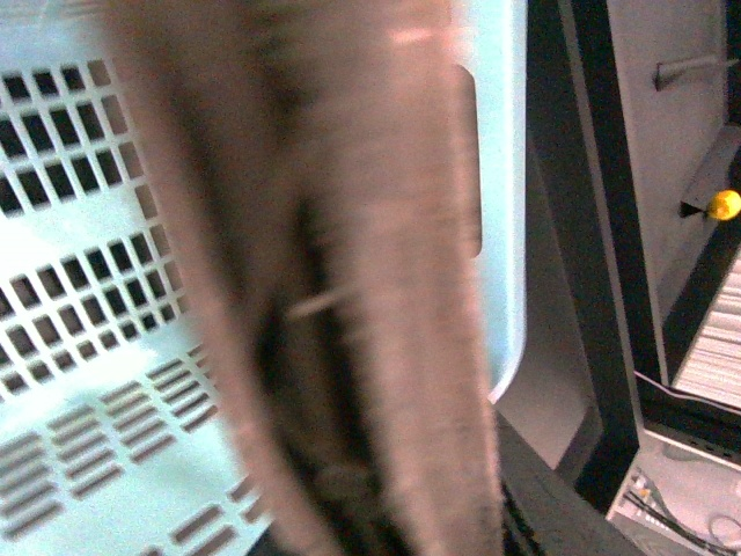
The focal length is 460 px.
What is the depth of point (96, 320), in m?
0.286
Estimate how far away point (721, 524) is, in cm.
7.5
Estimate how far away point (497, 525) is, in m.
0.071
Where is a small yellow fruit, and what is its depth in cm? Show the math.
Location: (724, 207)
Edges: (723, 191), (723, 220)
Apparent size = 220 - 191 = 29 px
True size ~ 7.2 cm
Depth = focal length * true size / apparent size = 460 * 7.2 / 29 = 114.2 cm
